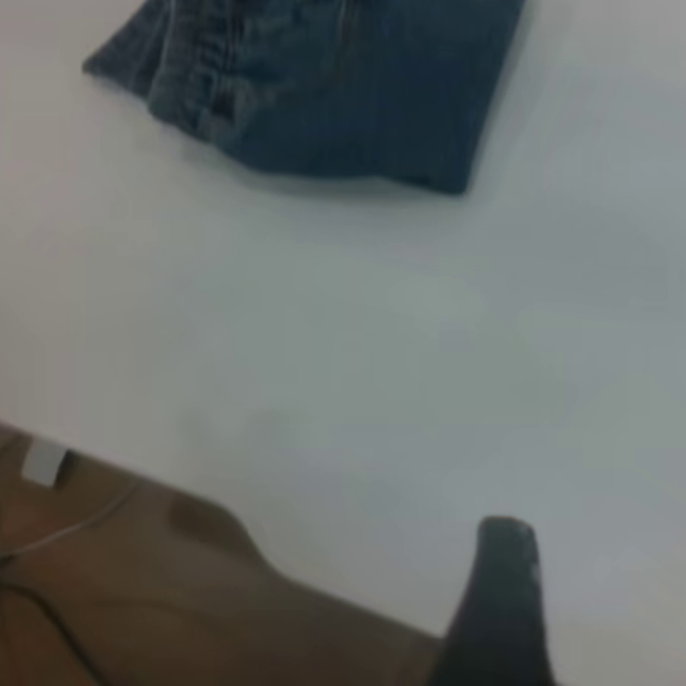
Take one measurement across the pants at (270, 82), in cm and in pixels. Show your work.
Physical size ≈ 27.3 cm
Opposite edges: (111, 82), (497, 82)
Size in pixels = 497 - 111 = 386 px
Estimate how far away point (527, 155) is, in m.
0.580
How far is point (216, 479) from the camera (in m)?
0.534
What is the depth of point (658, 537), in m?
0.488
